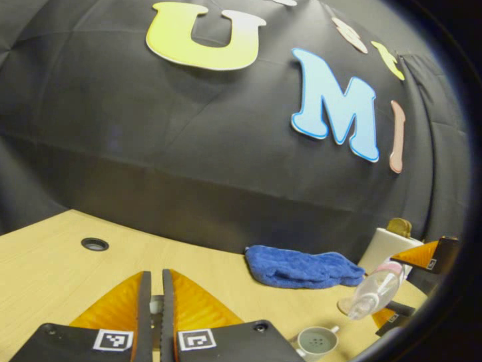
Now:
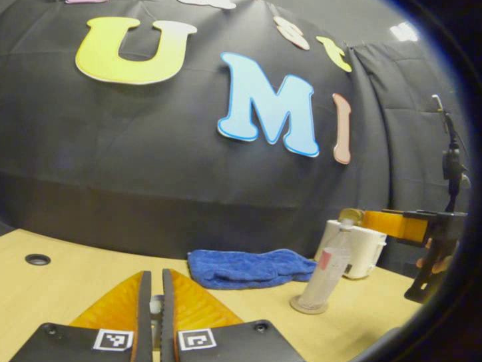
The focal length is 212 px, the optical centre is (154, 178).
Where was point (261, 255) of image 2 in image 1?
[314, 255]
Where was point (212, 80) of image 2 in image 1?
[284, 74]
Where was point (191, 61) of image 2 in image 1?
[263, 52]
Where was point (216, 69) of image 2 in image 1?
[287, 63]
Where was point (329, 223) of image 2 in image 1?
[378, 230]
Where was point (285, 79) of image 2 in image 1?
[351, 80]
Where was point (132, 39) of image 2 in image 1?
[203, 25]
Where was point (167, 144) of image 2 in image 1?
[241, 133]
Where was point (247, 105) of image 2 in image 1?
[318, 102]
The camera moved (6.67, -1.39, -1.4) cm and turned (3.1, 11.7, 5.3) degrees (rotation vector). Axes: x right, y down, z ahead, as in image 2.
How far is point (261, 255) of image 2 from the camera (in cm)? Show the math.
Same point in image 1: (314, 255)
Lens distortion: too large to triangulate
Depth by eye ≈ 51.9 cm
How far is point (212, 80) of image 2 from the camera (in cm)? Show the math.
Same point in image 1: (284, 74)
Lens distortion: too large to triangulate
Depth by eye ≈ 53.0 cm
